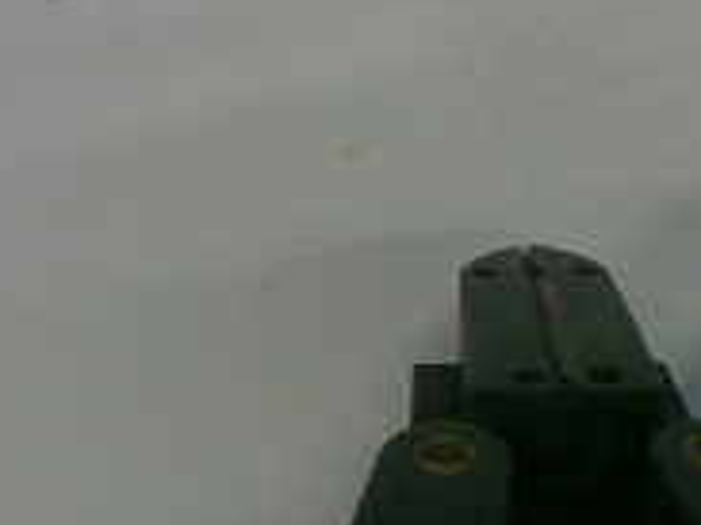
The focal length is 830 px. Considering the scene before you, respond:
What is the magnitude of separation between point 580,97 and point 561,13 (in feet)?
0.048

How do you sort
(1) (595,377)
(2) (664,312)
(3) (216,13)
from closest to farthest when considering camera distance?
(1) (595,377) → (2) (664,312) → (3) (216,13)

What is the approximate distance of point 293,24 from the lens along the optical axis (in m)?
0.134

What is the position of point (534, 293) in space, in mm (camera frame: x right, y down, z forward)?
(20, 3, 88)

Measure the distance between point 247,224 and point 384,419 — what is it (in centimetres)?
3.6

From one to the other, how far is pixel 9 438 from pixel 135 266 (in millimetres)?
30

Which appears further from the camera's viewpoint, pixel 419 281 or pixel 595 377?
pixel 419 281

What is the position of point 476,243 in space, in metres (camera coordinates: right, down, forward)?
(0.019, -0.003, 0.121)

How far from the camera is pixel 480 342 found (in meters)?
0.081

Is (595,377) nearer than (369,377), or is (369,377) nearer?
(595,377)

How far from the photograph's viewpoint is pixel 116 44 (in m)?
0.138

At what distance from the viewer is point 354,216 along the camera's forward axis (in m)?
0.125

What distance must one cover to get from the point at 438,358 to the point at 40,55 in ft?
0.263

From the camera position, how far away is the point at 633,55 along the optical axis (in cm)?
12.4

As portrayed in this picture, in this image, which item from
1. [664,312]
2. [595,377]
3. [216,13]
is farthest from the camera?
[216,13]

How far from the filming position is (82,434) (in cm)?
12.3

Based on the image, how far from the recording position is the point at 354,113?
0.424ft

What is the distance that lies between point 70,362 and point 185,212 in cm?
2.7

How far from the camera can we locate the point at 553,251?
0.349ft

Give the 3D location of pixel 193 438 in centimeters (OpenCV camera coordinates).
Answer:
(-2.2, 2.5, 12.1)

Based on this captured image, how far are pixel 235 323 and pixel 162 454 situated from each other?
21 mm

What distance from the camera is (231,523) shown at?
0.384 feet

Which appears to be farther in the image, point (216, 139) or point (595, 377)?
point (216, 139)
